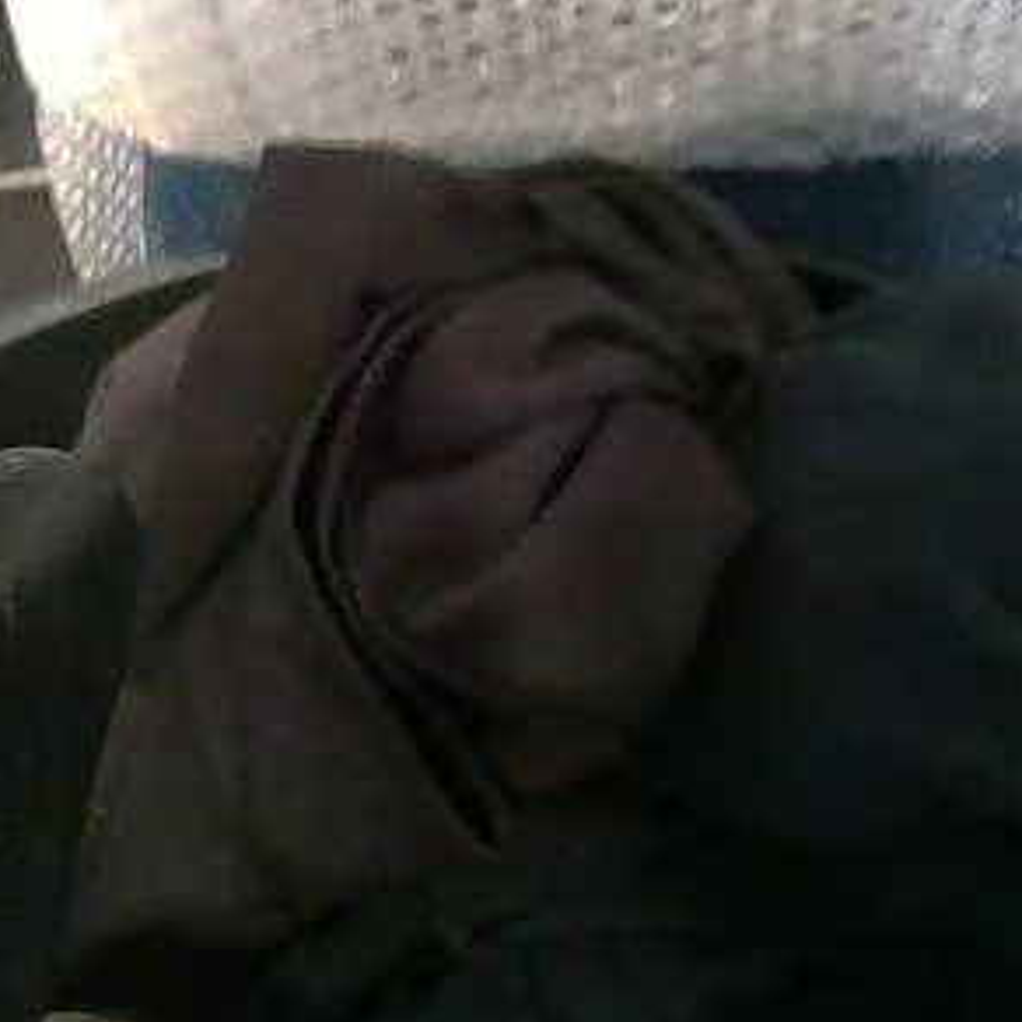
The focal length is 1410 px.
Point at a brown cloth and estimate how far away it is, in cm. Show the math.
Position in the image: (446, 509)
Edge pixels: (429, 863), (452, 174)
Apparent span = √((452 − 429)² + (863 − 174)²) = 689 px
True span ≈ 10.2 cm
Distance = focal length × true span ÷ apparent span = 1410 × 10.2 ÷ 689 = 20.9 cm
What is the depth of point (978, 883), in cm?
17.1
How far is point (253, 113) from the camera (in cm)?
27.9
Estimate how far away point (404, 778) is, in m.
0.194
